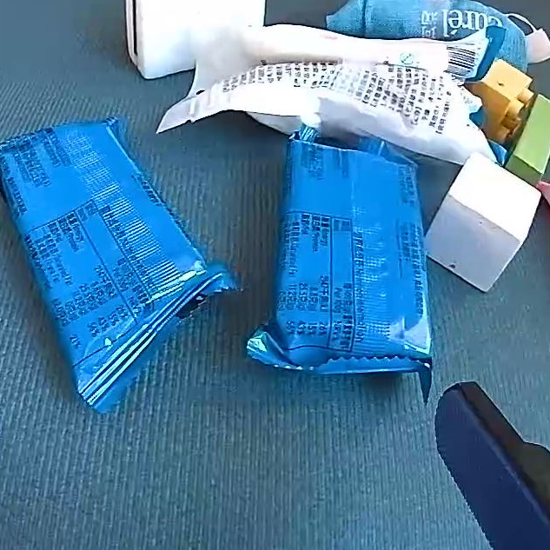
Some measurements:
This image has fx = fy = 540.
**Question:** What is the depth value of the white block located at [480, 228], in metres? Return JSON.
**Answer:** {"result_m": 0.158}

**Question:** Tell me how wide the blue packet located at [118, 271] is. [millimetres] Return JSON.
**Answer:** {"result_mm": 43}

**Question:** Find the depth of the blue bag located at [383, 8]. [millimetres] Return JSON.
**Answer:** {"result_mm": 236}

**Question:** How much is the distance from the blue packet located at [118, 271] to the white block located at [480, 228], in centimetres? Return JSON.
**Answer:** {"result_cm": 11.2}

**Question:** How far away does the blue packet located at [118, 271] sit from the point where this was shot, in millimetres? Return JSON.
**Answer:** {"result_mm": 141}

